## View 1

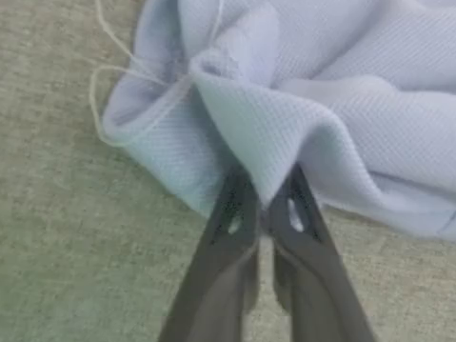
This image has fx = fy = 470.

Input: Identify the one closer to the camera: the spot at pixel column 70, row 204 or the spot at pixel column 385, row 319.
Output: The spot at pixel column 70, row 204
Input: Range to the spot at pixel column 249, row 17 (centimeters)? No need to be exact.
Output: 11 centimeters
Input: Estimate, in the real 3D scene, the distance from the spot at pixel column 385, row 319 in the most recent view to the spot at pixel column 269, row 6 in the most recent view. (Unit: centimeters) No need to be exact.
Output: 11 centimeters
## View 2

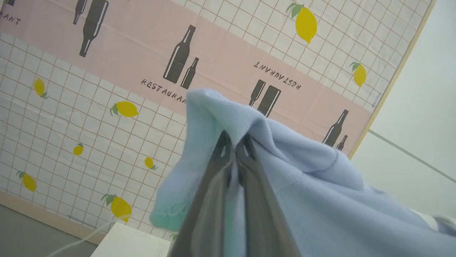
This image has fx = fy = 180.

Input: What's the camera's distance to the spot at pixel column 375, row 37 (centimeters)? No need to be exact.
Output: 63 centimeters
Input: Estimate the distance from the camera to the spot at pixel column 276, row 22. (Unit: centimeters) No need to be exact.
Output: 60 centimeters
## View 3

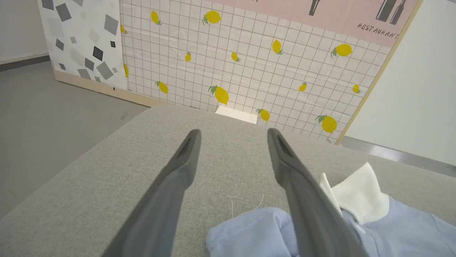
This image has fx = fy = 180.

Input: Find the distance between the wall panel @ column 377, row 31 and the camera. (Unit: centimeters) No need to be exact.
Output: 70 centimeters
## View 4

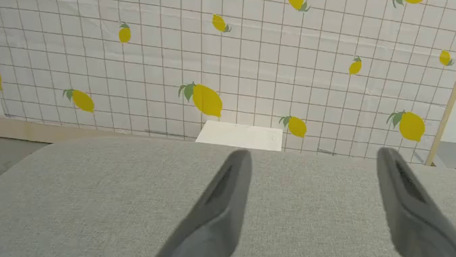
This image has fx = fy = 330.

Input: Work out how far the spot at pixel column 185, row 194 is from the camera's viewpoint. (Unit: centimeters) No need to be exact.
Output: 35 centimeters
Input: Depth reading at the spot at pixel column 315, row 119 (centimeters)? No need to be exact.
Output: 93 centimeters
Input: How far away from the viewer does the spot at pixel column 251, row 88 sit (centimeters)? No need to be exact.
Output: 92 centimeters
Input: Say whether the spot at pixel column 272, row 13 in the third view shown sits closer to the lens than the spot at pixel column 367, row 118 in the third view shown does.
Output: Yes
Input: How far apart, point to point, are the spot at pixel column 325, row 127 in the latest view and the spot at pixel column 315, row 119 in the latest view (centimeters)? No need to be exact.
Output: 4 centimeters
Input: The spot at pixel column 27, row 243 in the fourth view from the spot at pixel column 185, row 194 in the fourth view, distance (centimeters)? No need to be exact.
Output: 13 centimeters
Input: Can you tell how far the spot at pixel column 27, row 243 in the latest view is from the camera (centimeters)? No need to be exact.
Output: 30 centimeters
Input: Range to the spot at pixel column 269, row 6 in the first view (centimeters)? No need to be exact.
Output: 12 centimeters
